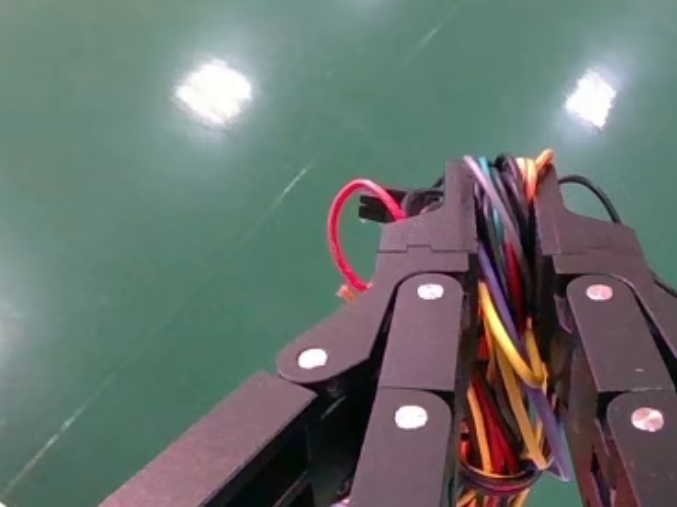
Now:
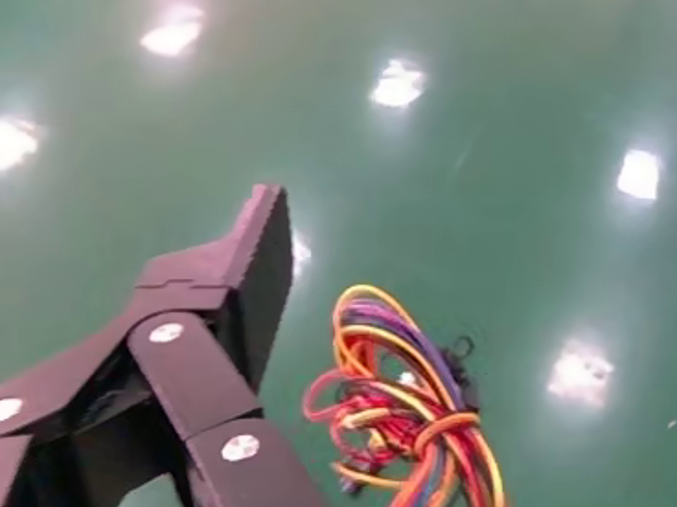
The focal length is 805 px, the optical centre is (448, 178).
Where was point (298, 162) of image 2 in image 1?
[263, 0]
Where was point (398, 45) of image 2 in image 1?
out of view
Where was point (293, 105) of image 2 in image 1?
out of view
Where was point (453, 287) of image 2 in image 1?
[391, 159]
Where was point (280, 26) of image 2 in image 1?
out of view
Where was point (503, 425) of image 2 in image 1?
hidden
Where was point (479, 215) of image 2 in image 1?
[432, 96]
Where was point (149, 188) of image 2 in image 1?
out of view
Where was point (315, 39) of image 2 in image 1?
out of view
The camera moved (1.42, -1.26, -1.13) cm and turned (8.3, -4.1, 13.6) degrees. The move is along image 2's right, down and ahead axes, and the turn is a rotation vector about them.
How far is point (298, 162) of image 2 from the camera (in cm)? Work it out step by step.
Match in image 1: (263, 0)
Lens distortion: small
Without the rotation = (263, 0) rotated by (-8.3, 4.1, -13.6) degrees = (303, 160)
Shift in x = 303 - 298 = 5 px, too small to triangulate
Estimated depth ~ 192.4 cm
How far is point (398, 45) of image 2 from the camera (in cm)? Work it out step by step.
Match in image 1: out of view, so can't triangulate
Estimated depth ~ 243.3 cm
